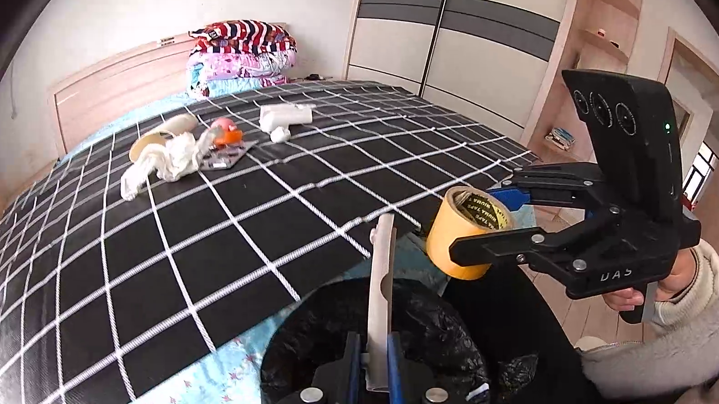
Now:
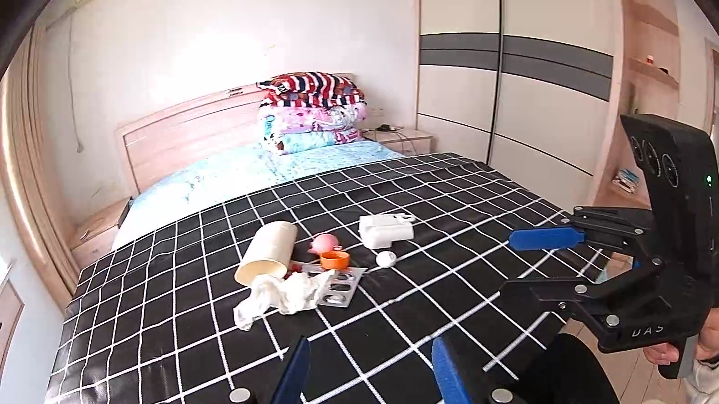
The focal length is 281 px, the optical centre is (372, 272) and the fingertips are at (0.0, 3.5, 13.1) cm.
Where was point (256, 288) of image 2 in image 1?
[143, 155]
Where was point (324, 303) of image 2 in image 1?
[208, 168]
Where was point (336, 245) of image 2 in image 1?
[231, 127]
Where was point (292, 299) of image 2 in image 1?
[177, 163]
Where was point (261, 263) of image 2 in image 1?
[151, 137]
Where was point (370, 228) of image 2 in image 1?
[268, 113]
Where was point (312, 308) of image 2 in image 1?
[195, 170]
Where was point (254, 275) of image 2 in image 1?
[143, 147]
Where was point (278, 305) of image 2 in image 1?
[163, 171]
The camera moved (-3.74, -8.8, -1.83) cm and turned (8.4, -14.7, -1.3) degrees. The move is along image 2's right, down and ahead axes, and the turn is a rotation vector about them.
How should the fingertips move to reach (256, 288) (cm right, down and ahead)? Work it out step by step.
Match in image 1: (143, 155)
Lens distortion: too large to triangulate
Depth ≈ 23.4 cm
Right of the camera ≈ -10.3 cm
Down from the camera ≈ 1.4 cm
From the fingertips = (right, down, depth) − fingertips = (-10.3, 1.4, 23.4) − (0.0, 3.5, 13.1) = (-10.3, -2.1, 10.3) cm
Between the fingers? no
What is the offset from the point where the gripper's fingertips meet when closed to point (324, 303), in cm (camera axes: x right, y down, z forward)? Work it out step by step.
Match in image 1: (208, 168)
Lens distortion: too large to triangulate
Depth ≈ 25.6 cm
Right of the camera = (x − centre x) × depth ÷ focal length = (324 − 372) × 25.6 ÷ 281 = -4.4 cm
Down from the camera = (y − centre y) × depth ÷ focal length = (303 − 272) × 25.6 ÷ 281 = 2.8 cm
From the fingertips = (right, down, depth) − fingertips = (-4.4, 2.8, 25.6) − (0.0, 3.5, 13.1) = (-4.4, -0.7, 12.5) cm
Between the fingers? no
